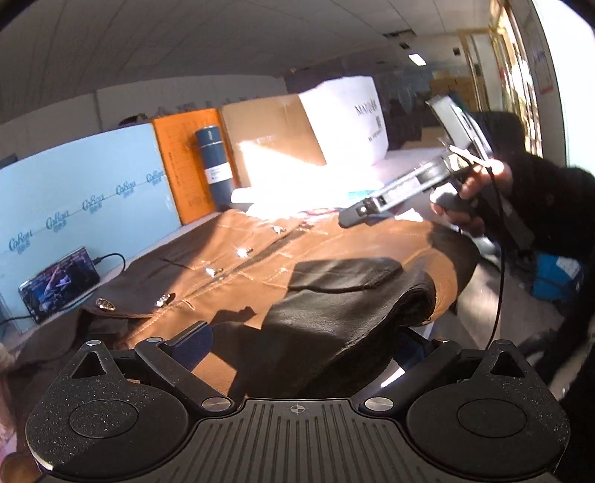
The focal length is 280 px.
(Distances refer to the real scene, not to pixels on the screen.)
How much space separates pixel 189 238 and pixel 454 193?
1.244ft

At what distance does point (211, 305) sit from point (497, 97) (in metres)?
4.86

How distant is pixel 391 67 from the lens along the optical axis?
14.269ft

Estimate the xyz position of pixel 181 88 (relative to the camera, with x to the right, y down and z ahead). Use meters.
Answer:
(-1.892, -2.683, 3.589)

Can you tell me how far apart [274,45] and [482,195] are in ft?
14.82

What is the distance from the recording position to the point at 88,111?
2588 millimetres

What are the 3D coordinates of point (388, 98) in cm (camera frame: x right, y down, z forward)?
(176.7, -308.5, 465.2)

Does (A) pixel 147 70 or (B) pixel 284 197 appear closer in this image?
(B) pixel 284 197

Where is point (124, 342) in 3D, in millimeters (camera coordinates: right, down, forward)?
(-156, 79, 203)

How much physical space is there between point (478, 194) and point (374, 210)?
0.347ft

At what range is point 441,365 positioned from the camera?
7.5 cm

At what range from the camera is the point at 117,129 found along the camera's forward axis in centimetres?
45.0

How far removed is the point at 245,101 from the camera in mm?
668

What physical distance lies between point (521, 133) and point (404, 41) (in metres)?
3.96

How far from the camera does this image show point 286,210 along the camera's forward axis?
0.49m

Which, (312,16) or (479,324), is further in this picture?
(312,16)

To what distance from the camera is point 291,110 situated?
29.27 inches

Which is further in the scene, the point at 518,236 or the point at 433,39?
the point at 433,39

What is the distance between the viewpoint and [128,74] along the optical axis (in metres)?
2.64

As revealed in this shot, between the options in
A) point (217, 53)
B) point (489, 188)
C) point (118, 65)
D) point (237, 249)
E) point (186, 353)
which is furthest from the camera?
point (217, 53)

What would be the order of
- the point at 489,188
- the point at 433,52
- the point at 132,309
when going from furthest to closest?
the point at 433,52, the point at 132,309, the point at 489,188

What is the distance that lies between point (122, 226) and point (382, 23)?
14.451ft

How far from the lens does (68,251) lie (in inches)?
14.47
